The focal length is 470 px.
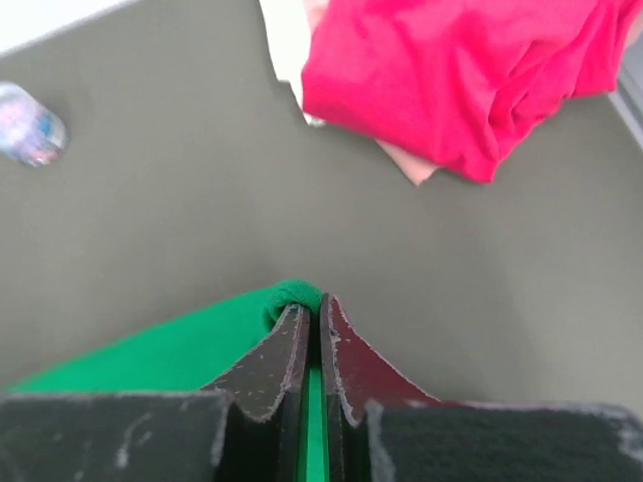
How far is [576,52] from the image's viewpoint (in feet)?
1.00

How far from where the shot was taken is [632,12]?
12.48 inches

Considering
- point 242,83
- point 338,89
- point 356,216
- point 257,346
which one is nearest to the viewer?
point 257,346

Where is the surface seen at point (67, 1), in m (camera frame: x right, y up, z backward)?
(-0.256, 0.241, -0.474)

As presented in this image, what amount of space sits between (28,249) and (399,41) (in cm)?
37.4

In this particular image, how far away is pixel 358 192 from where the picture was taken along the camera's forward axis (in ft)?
1.33

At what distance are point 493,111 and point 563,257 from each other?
0.427 ft

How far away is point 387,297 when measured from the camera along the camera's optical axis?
1.241ft

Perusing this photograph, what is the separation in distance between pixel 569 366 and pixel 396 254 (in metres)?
0.15

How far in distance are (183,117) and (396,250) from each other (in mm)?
239

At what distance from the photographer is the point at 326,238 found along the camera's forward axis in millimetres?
398

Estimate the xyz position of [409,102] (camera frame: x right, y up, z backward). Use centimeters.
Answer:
(6.3, 10.0, -33.8)

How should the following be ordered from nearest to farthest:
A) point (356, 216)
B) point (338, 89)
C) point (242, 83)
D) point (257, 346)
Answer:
1. point (257, 346)
2. point (338, 89)
3. point (356, 216)
4. point (242, 83)

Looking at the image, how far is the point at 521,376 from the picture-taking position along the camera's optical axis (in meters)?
0.35

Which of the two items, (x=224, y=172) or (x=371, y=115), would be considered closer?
(x=371, y=115)

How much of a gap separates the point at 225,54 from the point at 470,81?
0.26 meters

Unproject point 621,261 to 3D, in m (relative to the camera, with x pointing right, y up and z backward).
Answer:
(0.235, -0.016, -0.361)

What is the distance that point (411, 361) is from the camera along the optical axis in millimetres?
363

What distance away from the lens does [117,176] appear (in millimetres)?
443

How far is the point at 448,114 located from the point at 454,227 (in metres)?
0.09

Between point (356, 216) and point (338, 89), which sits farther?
point (356, 216)

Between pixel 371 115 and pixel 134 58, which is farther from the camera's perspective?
pixel 134 58

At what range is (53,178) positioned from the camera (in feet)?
1.49
